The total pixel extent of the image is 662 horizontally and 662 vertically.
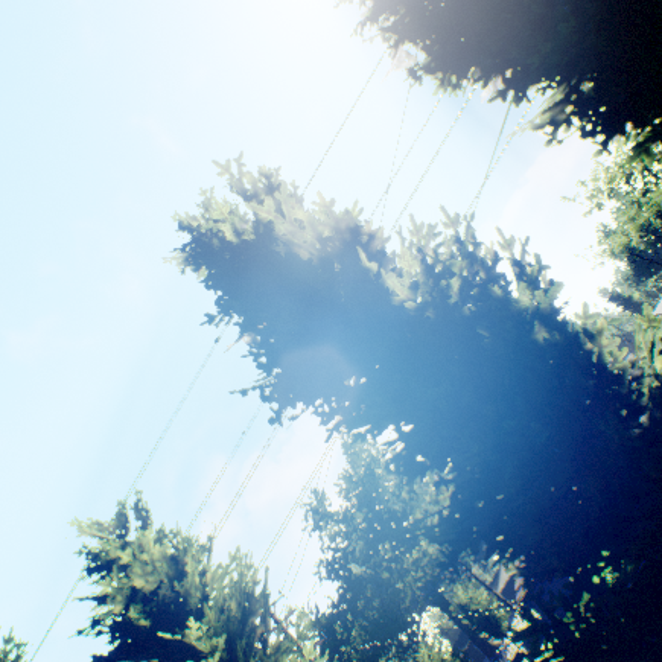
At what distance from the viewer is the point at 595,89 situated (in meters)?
6.90

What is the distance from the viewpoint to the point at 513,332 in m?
5.10

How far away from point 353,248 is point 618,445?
4.12 meters

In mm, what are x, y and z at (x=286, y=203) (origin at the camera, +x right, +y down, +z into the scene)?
(-613, -1784, 6563)

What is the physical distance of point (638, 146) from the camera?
6.71 metres

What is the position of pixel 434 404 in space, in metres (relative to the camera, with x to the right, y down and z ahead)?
(1.18, 0.81, 5.73)

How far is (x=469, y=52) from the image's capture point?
7.84 metres

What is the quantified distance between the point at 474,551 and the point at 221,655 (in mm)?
3851

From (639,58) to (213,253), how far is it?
676 cm

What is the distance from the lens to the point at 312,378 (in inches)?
279

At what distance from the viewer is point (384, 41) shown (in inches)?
346

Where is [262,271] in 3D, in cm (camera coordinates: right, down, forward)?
(-111, -98, 772)

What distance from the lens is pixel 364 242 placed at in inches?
302

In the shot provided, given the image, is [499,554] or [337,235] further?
[337,235]

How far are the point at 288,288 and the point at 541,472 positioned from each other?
3949 millimetres

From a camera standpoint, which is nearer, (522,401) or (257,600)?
(522,401)

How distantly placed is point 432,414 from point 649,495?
2.29m

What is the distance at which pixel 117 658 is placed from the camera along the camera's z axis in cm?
732

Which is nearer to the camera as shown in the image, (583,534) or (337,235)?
(583,534)

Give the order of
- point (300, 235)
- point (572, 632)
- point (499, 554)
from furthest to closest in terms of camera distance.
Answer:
point (300, 235) > point (499, 554) > point (572, 632)

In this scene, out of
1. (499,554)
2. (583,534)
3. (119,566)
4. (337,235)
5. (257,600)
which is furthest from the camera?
(119,566)

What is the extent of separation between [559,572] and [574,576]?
0.22 meters

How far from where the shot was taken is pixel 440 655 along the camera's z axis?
50711 mm
